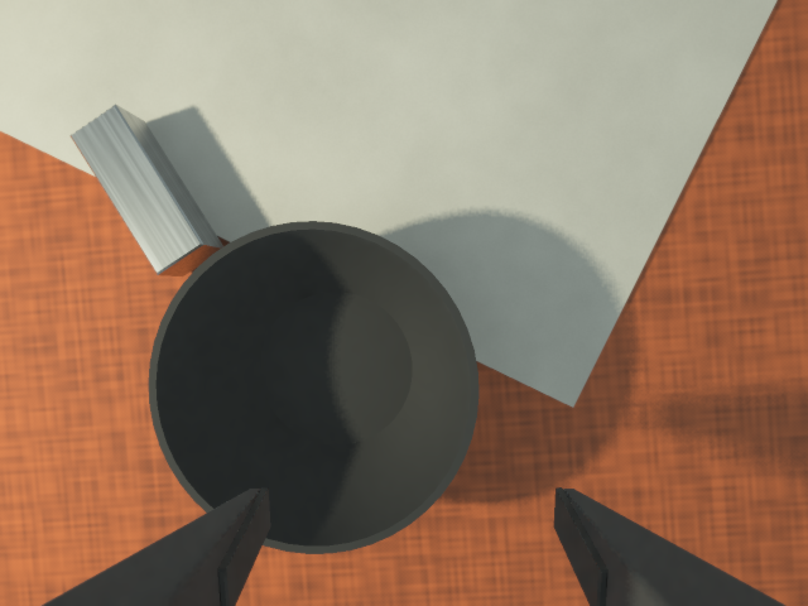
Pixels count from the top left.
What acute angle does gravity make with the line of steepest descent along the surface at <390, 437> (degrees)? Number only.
43

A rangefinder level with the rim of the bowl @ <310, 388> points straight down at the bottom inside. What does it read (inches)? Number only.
1.8

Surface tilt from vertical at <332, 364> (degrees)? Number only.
90

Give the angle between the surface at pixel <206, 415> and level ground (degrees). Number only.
65

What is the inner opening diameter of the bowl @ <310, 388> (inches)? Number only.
4.3

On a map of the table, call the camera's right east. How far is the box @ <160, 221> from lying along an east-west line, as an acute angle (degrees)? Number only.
58

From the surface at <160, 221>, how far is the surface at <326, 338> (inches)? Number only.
3.2

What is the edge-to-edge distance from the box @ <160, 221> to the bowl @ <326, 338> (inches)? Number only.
0.7

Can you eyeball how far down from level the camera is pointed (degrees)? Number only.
87

